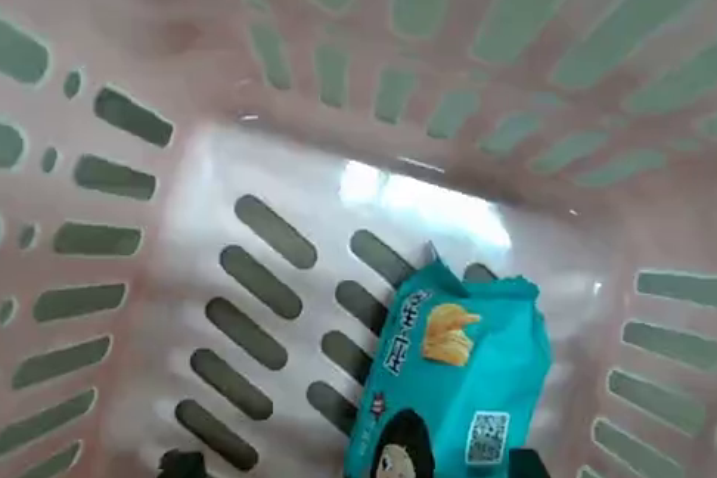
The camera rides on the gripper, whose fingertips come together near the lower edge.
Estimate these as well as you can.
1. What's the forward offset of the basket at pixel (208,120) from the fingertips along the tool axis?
Approx. 41 millimetres.
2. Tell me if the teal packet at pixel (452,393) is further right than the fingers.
yes
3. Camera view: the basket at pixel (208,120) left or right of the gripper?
The basket at pixel (208,120)? left.
